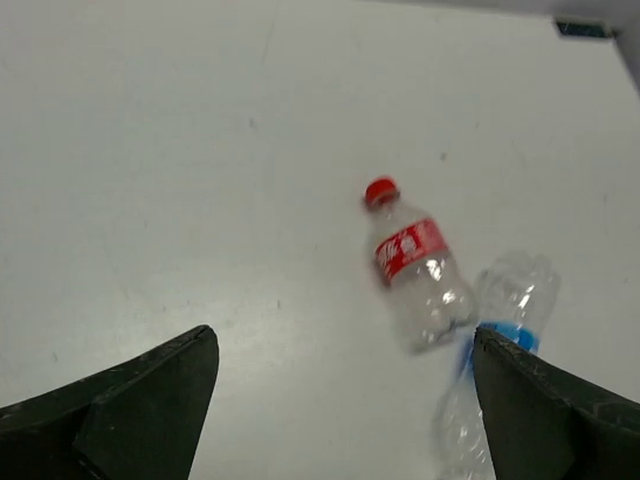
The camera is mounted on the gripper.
How far should the end effector advance along its axis to be level with the red label @ <417, 240>? [inches] A rough figure will do. Answer in JSON.
=> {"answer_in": 8}
To grab the red label @ <417, 240>, do I steer left or right? Answer in JSON.
=> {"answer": "right"}
